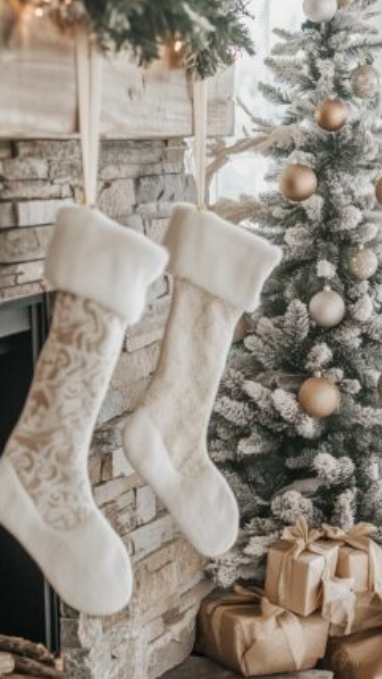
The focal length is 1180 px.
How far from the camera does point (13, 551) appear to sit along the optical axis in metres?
2.12

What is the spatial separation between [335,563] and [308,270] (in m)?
0.63

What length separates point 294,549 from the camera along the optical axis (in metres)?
2.45

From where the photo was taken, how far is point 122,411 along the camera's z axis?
221 cm

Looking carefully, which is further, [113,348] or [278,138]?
[278,138]

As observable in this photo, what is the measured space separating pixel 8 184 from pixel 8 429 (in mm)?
458

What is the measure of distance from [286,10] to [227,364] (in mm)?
1301

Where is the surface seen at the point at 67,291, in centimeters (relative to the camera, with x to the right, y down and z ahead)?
(-18, -7, 169)

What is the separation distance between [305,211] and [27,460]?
3.55 ft

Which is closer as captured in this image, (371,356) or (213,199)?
(371,356)

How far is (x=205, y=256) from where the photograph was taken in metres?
1.96

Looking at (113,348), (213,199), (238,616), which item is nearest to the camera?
(113,348)

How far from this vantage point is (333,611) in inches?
97.0

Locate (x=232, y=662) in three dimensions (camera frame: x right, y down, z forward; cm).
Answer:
(8, 66, 243)

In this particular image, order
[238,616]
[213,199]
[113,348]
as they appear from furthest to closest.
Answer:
[213,199], [238,616], [113,348]

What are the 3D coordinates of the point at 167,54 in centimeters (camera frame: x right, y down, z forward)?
(-4, -49, 203)

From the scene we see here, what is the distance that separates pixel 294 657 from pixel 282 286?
0.80 m

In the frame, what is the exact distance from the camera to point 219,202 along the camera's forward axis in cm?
272

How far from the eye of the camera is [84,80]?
1.75m

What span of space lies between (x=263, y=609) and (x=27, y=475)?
0.89 m

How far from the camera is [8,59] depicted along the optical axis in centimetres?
162

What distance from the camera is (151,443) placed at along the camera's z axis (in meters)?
1.96

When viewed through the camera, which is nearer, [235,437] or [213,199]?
[235,437]
